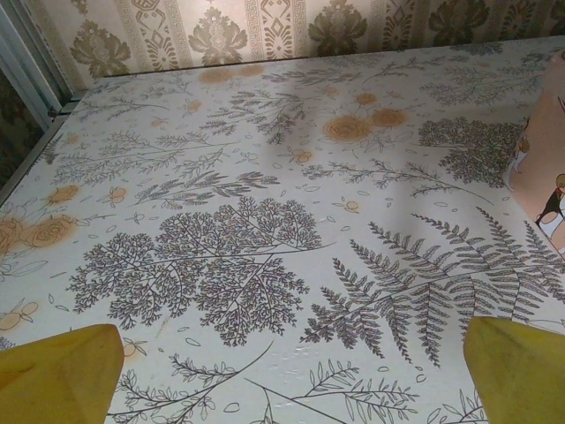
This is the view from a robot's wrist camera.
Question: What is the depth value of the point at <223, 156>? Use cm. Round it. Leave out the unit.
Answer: 29

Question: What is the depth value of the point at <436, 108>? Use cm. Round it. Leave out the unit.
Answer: 31

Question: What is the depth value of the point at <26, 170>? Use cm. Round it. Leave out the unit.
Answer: 32

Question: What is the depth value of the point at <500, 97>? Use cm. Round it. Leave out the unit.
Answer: 32

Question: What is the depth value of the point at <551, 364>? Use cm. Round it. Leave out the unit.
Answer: 7

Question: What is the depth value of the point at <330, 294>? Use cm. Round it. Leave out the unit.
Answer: 19

